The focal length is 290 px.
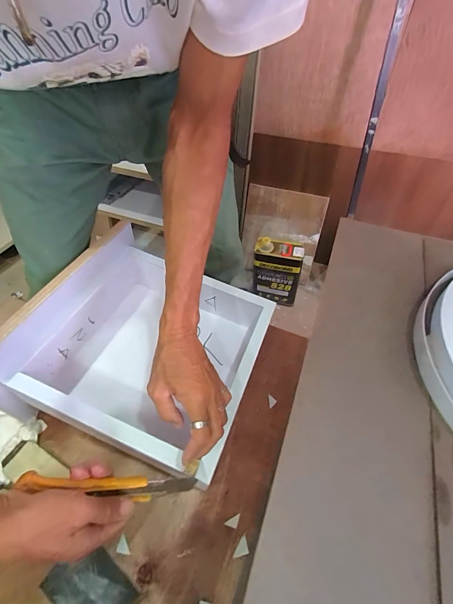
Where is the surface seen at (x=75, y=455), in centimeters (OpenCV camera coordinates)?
(-24.3, 24.7, 50.0)

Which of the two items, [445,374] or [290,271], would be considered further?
[290,271]

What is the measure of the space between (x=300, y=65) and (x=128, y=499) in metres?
1.054

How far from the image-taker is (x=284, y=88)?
2.768 feet

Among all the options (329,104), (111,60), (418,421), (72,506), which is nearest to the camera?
(111,60)

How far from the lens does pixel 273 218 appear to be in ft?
3.785

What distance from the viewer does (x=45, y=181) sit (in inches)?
16.31

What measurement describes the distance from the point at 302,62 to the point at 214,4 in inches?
30.96

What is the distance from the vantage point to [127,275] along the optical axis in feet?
2.101

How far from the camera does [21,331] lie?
459mm

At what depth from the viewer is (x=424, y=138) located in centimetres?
82.0

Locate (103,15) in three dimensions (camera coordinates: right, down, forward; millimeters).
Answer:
(-78, -184, 174)

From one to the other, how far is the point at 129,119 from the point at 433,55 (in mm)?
778

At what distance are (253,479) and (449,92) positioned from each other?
103.9 centimetres

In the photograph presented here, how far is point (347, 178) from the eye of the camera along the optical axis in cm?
95.1

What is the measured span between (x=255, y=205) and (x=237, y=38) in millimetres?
959

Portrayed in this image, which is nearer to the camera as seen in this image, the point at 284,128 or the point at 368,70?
the point at 368,70

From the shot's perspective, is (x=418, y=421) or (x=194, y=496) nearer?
(x=418, y=421)

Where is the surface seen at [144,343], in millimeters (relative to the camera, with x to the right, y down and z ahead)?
(-154, 74, 559)

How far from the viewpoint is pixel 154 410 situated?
494 millimetres

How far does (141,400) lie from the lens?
500 mm

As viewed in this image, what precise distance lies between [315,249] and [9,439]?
109.0 centimetres

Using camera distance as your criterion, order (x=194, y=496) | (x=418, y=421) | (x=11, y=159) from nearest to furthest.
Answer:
(x=418, y=421), (x=11, y=159), (x=194, y=496)
